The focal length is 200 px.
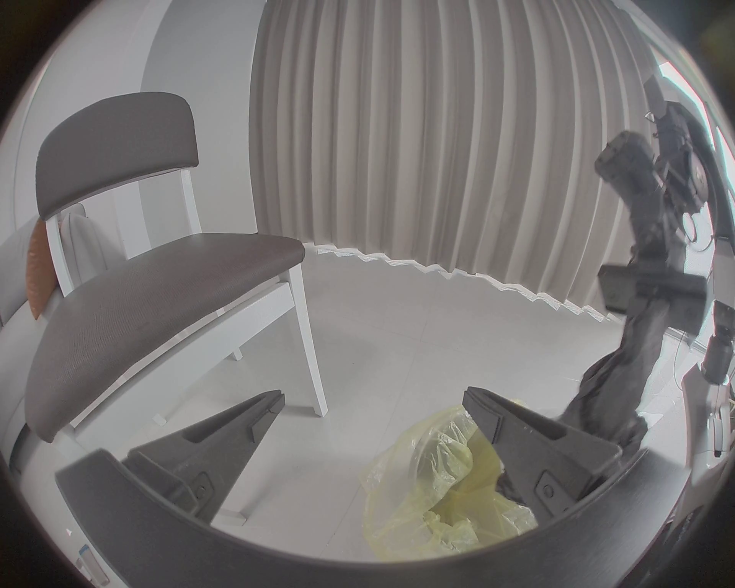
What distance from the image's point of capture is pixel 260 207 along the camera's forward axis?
1.814 meters

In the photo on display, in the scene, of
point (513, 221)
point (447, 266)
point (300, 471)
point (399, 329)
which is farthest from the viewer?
point (447, 266)

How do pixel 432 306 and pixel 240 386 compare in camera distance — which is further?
pixel 432 306

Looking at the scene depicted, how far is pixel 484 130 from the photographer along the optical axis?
888 millimetres

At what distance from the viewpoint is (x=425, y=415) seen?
508mm

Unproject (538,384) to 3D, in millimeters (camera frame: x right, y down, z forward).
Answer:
(630, 331, 560)

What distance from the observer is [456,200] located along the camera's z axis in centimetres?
115.5

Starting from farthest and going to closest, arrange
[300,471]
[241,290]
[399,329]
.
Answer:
1. [399,329]
2. [300,471]
3. [241,290]

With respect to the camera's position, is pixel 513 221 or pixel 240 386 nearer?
pixel 240 386

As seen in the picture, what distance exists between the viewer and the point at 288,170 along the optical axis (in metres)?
1.525

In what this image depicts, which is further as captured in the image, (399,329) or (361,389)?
(399,329)

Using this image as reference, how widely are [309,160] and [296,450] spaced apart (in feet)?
5.998

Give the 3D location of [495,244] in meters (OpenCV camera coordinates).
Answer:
(0.891, -0.348, 1.239)

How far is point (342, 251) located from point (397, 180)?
69.6cm

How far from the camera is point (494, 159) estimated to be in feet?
3.041

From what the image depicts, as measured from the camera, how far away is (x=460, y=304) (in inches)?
39.70

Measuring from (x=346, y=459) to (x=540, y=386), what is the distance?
0.703 m

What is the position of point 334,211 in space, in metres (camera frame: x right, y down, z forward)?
(-0.274, -0.683, 1.560)

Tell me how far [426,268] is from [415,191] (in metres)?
0.543

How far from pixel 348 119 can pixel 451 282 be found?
1.360 meters

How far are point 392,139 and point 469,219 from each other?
0.743m

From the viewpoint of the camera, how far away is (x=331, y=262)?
1422 mm

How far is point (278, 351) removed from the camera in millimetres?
684
